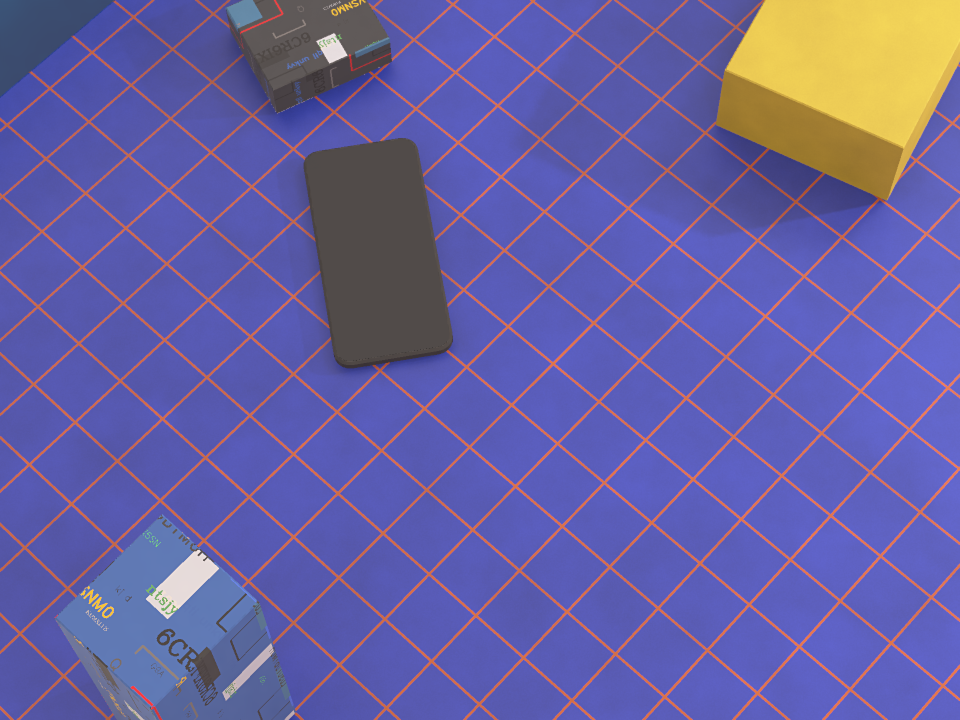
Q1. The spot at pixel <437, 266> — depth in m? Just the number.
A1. 1.35

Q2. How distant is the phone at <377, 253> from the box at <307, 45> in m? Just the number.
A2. 0.15

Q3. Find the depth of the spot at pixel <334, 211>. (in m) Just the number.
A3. 1.36

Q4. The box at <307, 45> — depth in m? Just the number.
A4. 1.39

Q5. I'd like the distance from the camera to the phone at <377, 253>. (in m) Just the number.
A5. 1.35

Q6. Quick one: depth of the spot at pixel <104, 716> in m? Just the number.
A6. 1.24

